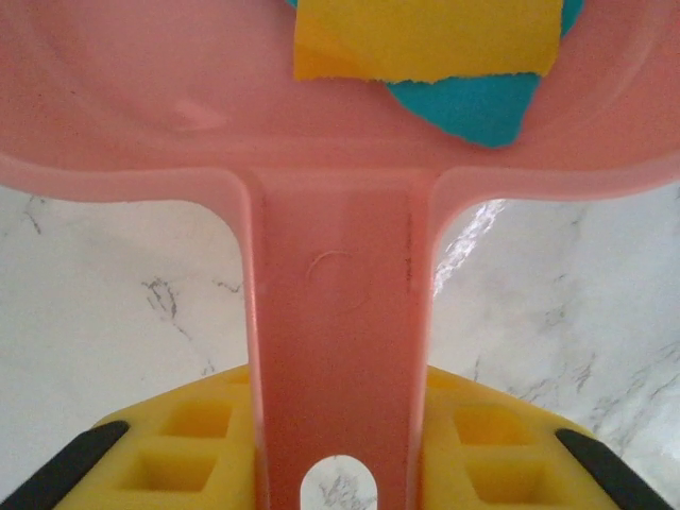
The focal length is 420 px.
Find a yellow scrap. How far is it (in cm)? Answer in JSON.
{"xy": [425, 37], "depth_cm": 7.8}
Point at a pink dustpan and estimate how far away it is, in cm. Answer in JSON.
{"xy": [159, 96], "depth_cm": 8.8}
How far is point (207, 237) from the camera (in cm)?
11.1
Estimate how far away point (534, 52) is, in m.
0.079
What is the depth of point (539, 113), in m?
0.086
